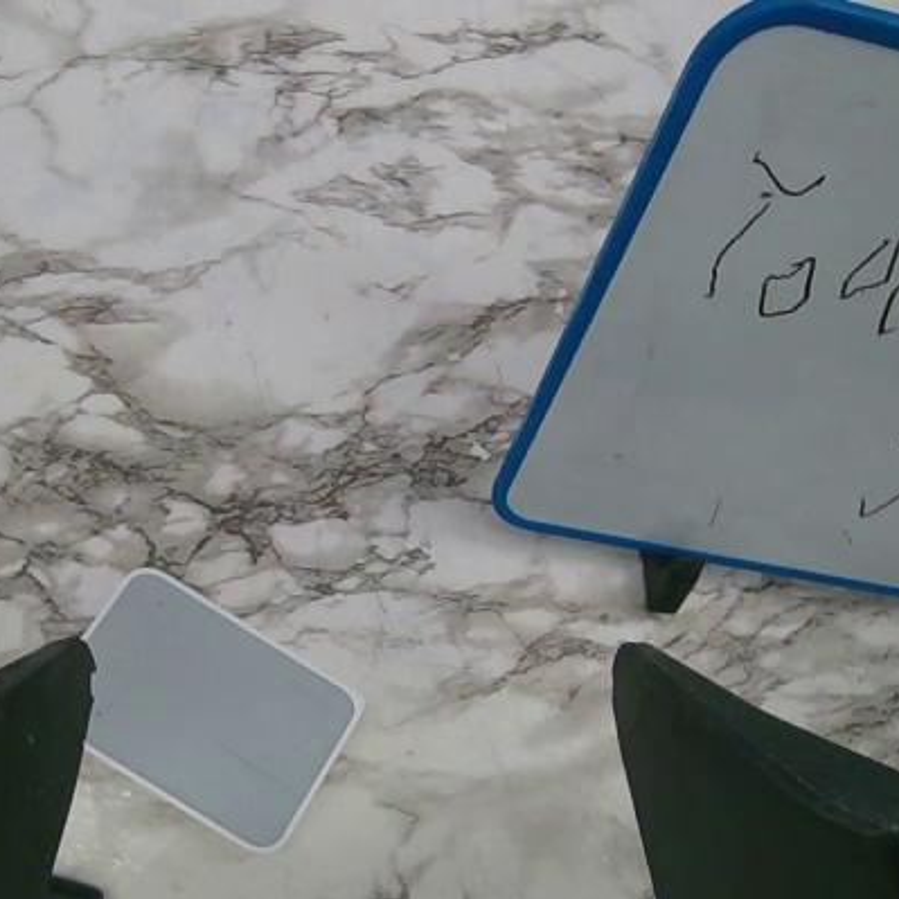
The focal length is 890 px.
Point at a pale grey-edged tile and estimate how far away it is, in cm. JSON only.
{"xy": [219, 704], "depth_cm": 32.7}
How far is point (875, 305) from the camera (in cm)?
26.0
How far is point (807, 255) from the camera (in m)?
0.249
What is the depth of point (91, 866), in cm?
32.5
